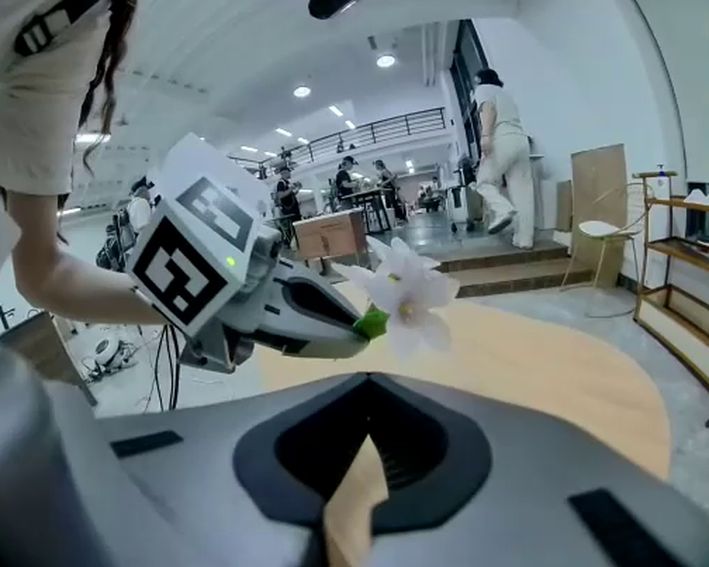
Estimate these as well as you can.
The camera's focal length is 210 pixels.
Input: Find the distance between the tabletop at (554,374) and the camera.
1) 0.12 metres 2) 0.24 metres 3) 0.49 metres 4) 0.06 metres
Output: 2)
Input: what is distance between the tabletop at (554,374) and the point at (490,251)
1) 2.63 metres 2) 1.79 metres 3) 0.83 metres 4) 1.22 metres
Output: 2)
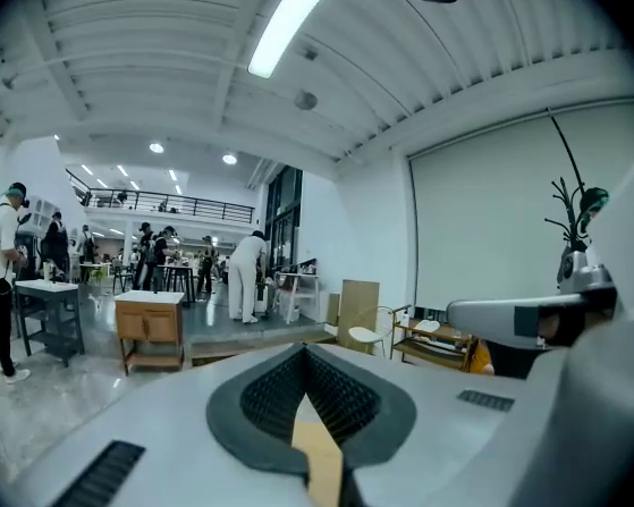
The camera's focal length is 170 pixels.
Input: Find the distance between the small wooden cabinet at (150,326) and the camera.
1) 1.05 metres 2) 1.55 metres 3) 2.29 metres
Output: 1)
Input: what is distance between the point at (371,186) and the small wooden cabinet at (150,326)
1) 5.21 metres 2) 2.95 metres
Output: 2)
